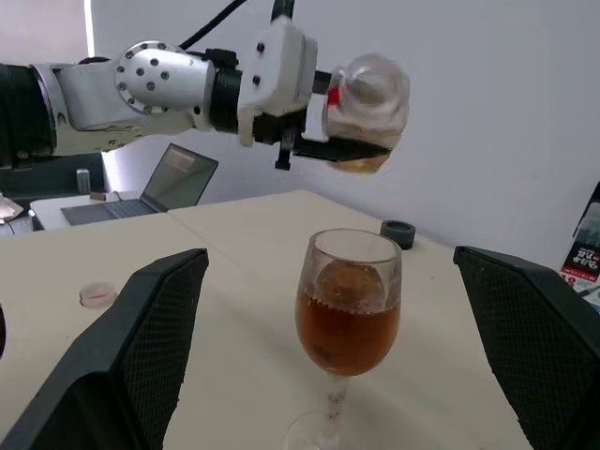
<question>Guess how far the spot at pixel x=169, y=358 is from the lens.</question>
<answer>About 2.9 inches.</answer>
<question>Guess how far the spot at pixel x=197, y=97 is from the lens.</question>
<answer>About 10.0 inches.</answer>
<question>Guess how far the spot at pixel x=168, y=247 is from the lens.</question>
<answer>About 23.0 inches.</answer>
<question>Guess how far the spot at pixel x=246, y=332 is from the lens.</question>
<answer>About 15.7 inches.</answer>
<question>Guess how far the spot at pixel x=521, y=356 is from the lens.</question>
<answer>About 2.9 inches.</answer>
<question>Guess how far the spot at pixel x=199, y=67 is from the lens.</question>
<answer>About 9.9 inches.</answer>
